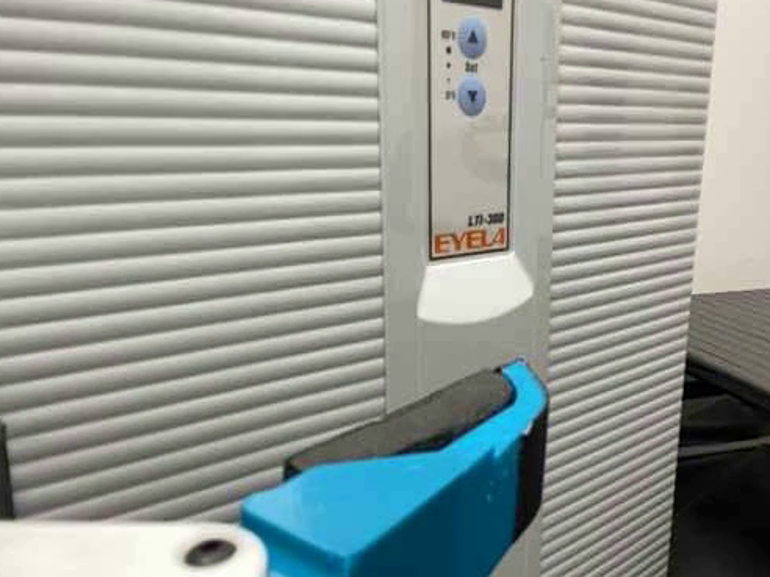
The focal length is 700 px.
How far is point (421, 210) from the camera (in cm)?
23.1
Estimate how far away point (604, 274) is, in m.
0.294
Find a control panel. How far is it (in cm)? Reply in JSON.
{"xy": [470, 133], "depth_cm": 23.8}
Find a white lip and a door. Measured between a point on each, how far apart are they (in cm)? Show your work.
White lip: at (474, 293), depth ≈ 25.0 cm
Door: at (163, 227), depth ≈ 18.3 cm
Gap in the image plane ≈ 8.7 cm
Depth gap = 25.0 − 18.3 = 6.7 cm
Distance = √(gap in the image plane² + depth gap²) = √(8.7² + 6.7²) = 11.0 cm
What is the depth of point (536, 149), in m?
0.256
